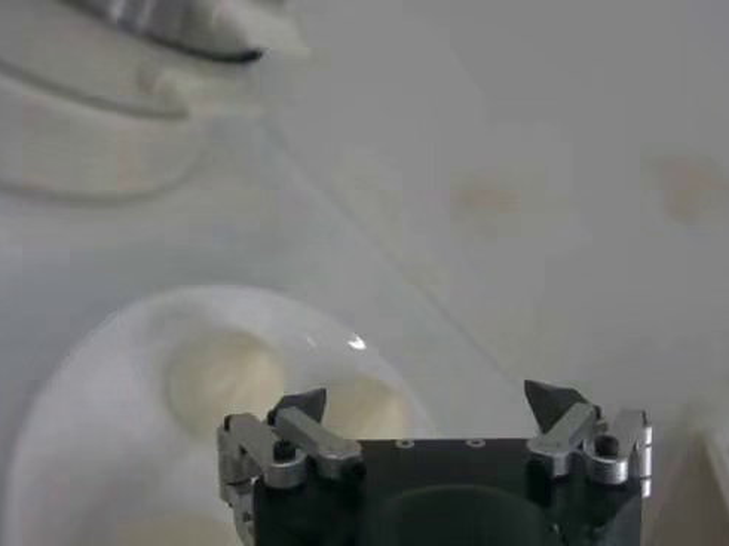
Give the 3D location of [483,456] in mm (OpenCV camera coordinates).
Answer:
(38, 58, 151)

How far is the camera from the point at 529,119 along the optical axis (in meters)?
0.531

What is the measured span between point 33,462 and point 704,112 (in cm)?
59.7

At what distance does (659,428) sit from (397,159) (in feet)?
1.523

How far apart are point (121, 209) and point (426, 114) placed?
1.129 feet

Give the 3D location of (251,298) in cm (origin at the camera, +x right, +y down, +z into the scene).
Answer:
(-9.0, 2.1, 40.5)

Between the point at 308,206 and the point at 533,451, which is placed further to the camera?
the point at 308,206

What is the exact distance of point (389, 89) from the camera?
0.587m

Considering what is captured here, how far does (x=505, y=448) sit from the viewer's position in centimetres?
15.5

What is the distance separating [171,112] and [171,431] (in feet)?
0.711

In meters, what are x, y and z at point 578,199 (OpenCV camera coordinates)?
(0.241, -0.083, 0.532)

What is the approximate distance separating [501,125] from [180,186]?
345 millimetres

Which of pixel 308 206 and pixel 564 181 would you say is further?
pixel 308 206

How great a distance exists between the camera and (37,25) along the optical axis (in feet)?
0.925

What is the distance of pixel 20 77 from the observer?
30.2 centimetres

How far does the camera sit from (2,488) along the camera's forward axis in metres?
0.245

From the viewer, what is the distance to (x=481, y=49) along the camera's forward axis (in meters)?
0.532

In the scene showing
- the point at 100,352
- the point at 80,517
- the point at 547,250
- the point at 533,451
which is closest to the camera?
the point at 533,451

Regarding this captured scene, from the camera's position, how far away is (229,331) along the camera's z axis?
37.9 cm

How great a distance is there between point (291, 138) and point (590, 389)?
0.503 metres

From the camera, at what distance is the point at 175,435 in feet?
1.008

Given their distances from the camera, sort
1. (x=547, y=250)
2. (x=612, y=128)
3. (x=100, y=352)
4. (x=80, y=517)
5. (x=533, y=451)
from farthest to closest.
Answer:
1. (x=547, y=250)
2. (x=612, y=128)
3. (x=100, y=352)
4. (x=80, y=517)
5. (x=533, y=451)
